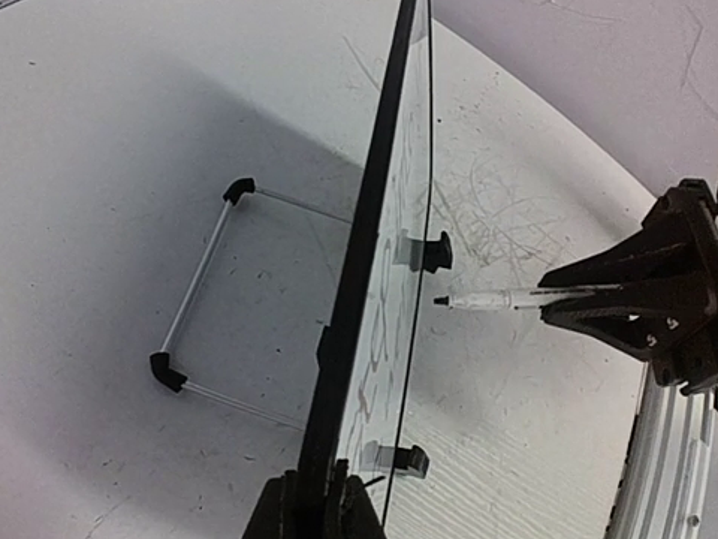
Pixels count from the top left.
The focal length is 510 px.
Prompt: Forward distance along the approach axis, fingertips to the white marker? Give it in inches.
Response: approximately 5.0 inches

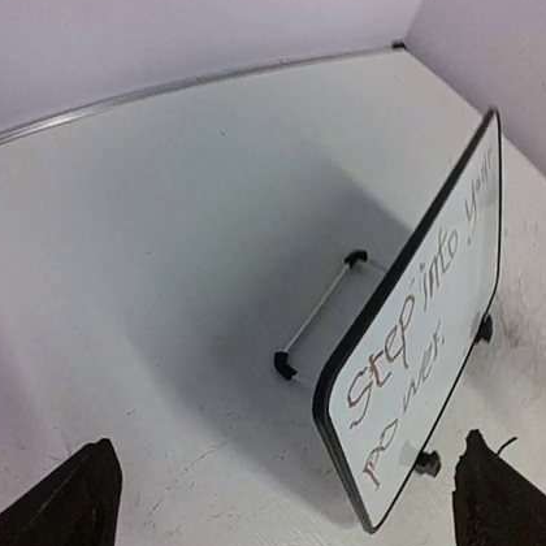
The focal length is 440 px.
Prompt: Forward distance along the approach axis, fingertips to the whiteboard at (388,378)? Give it in inches.
Response: approximately 4.2 inches

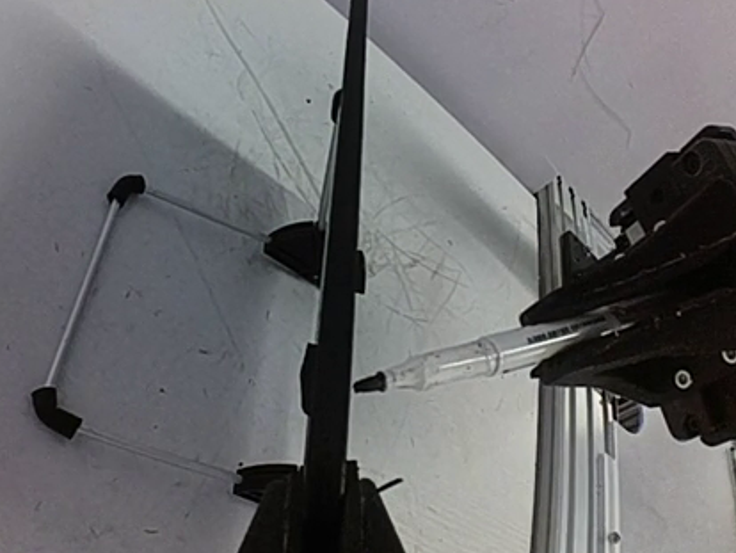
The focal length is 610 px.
Prompt: Forward distance along the approach axis, fingertips to the marker at (516,349)? Give it in inches.
Response: approximately 1.8 inches

